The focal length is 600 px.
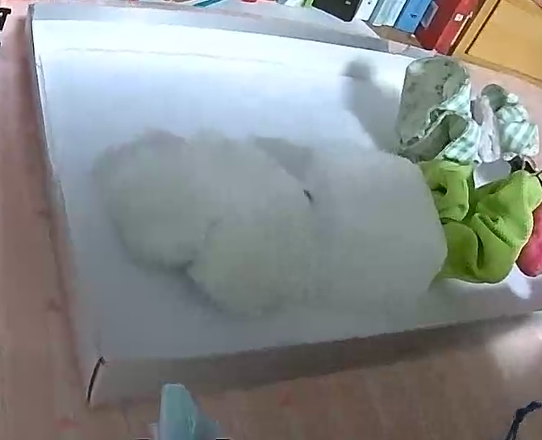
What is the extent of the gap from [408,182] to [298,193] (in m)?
0.058

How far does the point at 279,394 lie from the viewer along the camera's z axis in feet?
0.769

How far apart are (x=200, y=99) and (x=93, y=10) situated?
8.2cm

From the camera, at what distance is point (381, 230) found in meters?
0.255

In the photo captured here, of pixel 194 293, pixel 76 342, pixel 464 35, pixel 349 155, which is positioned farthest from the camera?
pixel 464 35

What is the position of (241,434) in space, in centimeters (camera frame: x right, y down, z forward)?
(-1.0, 8.0, 21.6)

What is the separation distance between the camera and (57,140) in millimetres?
280

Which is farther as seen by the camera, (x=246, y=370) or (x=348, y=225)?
(x=348, y=225)

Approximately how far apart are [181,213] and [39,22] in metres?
0.162

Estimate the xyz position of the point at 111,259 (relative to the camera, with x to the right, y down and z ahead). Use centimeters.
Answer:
(-6.6, 1.6, 24.5)

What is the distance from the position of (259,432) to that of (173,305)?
0.063 m

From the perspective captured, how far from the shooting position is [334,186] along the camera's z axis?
0.838 feet

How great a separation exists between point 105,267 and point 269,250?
0.222ft

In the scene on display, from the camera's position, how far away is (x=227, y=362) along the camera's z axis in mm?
206

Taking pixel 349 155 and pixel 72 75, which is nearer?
pixel 349 155

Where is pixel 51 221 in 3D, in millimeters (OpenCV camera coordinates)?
(-95, -1, 250)

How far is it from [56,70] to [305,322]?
0.195m

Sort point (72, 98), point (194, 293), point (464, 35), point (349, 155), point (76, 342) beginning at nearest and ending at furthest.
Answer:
point (76, 342) → point (194, 293) → point (349, 155) → point (72, 98) → point (464, 35)

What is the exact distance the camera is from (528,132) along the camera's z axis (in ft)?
1.113

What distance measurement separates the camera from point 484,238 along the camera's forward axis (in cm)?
28.8

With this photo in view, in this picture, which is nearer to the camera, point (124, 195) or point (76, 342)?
point (76, 342)

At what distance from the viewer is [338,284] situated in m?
0.248

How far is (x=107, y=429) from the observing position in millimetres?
199
